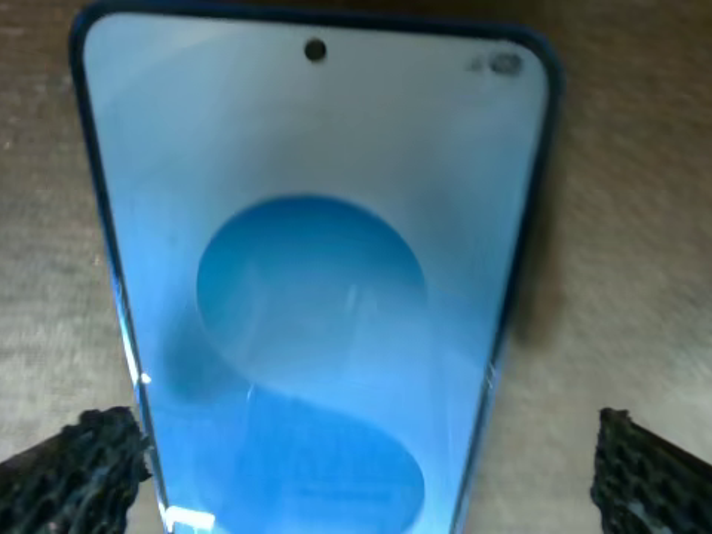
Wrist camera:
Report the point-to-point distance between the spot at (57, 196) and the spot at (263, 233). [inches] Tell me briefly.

Approximately 1.6 inches.

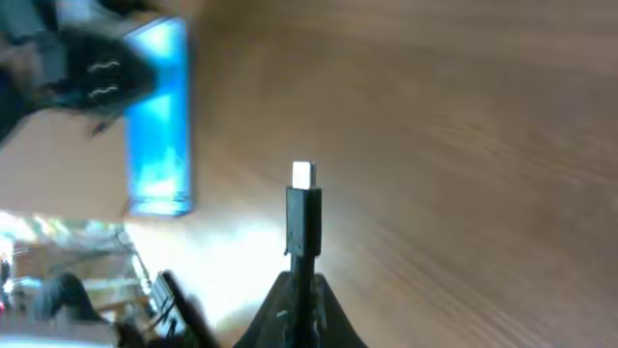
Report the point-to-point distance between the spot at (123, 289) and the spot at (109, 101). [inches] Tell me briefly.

Approximately 99.5 inches.

